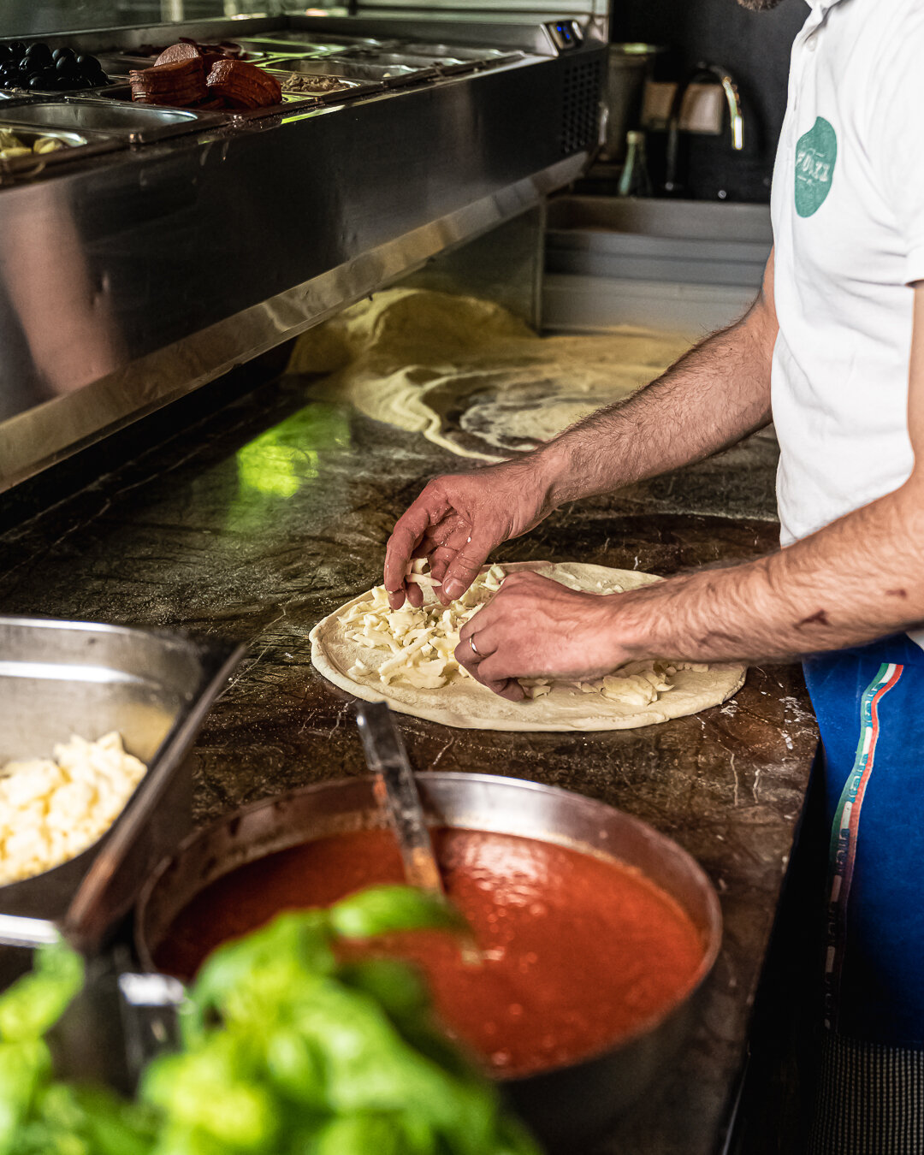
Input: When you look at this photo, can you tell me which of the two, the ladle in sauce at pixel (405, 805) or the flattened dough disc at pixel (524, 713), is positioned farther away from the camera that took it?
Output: The flattened dough disc.
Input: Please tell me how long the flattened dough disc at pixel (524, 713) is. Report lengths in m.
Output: Roughly 0.316 meters.
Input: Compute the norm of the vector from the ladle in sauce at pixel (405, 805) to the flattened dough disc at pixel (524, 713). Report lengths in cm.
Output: Roughly 28.0 centimeters.
